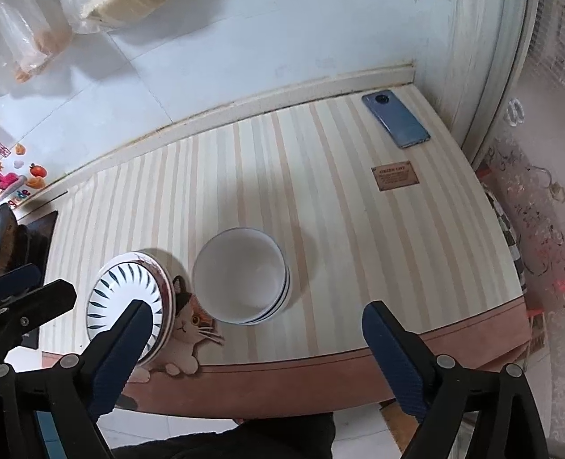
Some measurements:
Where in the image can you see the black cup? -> Can't see any black cup
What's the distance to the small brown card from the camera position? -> 0.405 m
